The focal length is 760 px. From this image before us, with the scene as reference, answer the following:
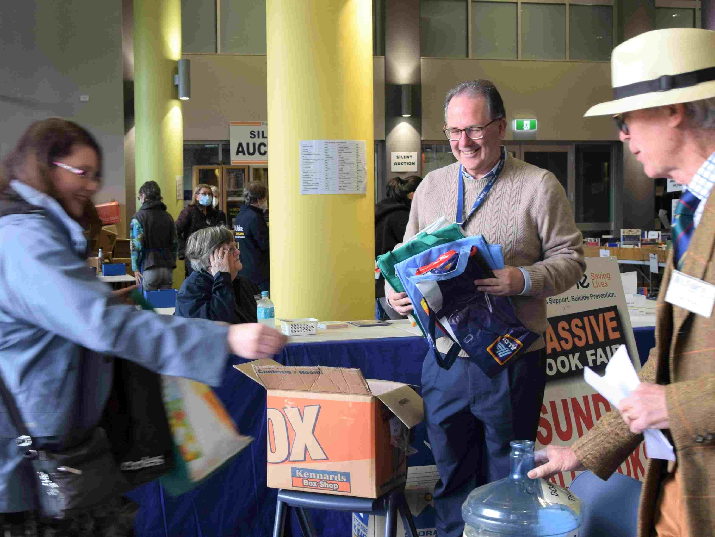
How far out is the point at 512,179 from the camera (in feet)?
7.61

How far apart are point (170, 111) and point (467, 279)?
9.60 metres

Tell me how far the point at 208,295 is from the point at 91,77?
10784 mm

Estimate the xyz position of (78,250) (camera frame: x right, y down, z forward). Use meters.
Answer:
(-0.55, -0.04, 1.49)

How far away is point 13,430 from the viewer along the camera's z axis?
1.43m

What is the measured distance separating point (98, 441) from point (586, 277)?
2.48 meters

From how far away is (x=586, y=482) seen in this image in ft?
5.37

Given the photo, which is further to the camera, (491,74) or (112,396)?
(491,74)

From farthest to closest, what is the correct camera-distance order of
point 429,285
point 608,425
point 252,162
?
point 252,162 → point 429,285 → point 608,425

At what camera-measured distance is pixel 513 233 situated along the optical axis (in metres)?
2.28

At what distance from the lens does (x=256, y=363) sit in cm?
265

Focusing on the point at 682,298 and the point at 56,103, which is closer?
the point at 682,298

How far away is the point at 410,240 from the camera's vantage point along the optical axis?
7.13 feet

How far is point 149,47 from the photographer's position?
1072 cm

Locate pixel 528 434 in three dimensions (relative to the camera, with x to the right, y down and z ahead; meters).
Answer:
(0.51, 0.50, 2.26)

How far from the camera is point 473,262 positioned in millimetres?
2100

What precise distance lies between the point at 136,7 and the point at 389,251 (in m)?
9.96

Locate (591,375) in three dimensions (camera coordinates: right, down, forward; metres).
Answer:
(0.42, 0.19, 1.34)

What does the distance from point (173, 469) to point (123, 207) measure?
39.8 feet

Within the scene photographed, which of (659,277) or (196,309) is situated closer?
(196,309)

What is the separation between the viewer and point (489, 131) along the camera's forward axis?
2.26 metres

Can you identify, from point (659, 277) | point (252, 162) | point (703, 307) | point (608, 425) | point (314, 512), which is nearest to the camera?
point (703, 307)

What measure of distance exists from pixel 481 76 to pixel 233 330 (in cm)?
1290
